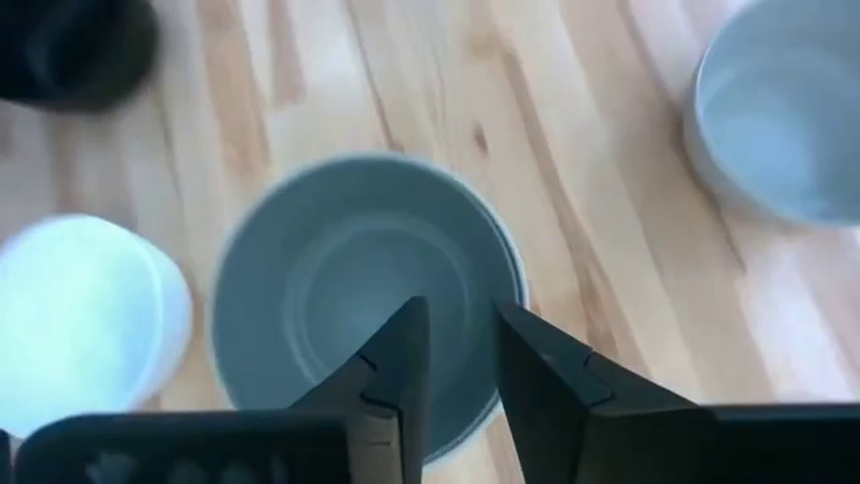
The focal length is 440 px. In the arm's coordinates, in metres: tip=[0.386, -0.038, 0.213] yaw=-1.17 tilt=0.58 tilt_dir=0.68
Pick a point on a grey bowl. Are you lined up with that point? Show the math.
Grey bowl: at (371, 234)
Where the gripper would land: (493, 321)
Gap right in the picture ≈ -0.074 m
Gap up in the picture ≈ 0.053 m
Picture right, in the arm's axes = (cos(yaw), sin(yaw)) = (cos(-1.17), sin(-1.17)) = (0.390, -0.921)
Picture up, in the arm's axes = (-sin(yaw), cos(yaw)) = (0.921, 0.390)
Move = gap right * picture right + gap up * picture up = -0.074 * (0.390, -0.921) + 0.053 * (0.921, 0.390) = (0.020, 0.089) m
Target = tip + move = (0.386, -0.038) + (0.020, 0.089) = (0.406, 0.051) m
Distance to move = sqrt(0.020^2 + 0.089^2) = 0.091 m
Lined up (within 0.02 m)? 0.091 >= 0.02, so no
